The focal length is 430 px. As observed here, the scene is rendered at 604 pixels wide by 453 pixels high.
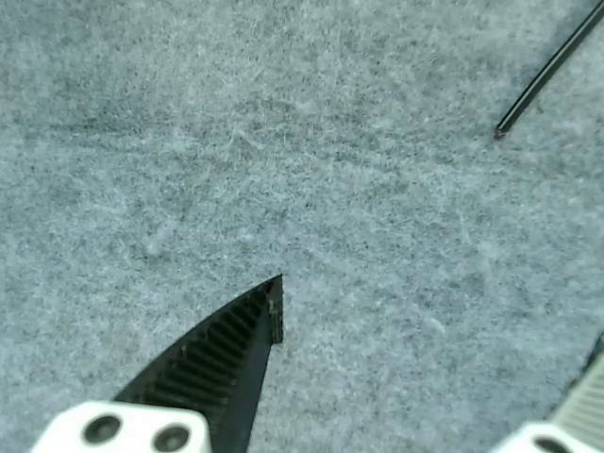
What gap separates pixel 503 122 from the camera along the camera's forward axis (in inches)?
5.48

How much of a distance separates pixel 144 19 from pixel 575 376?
7.53 inches

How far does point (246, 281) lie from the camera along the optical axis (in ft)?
0.493

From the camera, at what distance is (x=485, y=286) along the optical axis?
5.62 inches

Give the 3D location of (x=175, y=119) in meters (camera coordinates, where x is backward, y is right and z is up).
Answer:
(-0.151, -0.045, 0.038)

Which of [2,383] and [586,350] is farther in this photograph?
[2,383]

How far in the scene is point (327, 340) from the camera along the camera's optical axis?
14.9 centimetres

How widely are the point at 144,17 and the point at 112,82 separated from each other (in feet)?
0.084

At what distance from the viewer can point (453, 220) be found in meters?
0.143

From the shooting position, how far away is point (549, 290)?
0.141m

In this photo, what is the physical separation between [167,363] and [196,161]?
0.080 m

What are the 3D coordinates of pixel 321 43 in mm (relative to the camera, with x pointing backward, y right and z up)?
(-146, 7, 62)

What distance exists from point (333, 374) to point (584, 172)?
0.107 meters

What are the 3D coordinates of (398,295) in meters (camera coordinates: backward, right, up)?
(-0.145, 0.033, -0.024)

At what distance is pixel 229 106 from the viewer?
0.149 metres

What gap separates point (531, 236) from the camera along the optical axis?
5.55 inches

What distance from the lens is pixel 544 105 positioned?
0.140 m

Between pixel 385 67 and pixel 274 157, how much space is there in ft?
0.158

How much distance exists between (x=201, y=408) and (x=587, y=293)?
0.127 metres
